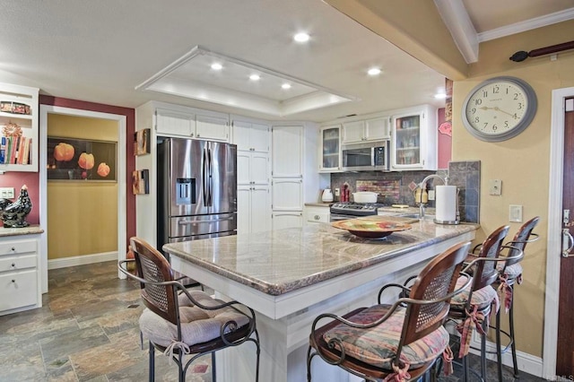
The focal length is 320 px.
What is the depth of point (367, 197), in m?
4.766
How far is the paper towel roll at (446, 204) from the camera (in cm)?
248.0
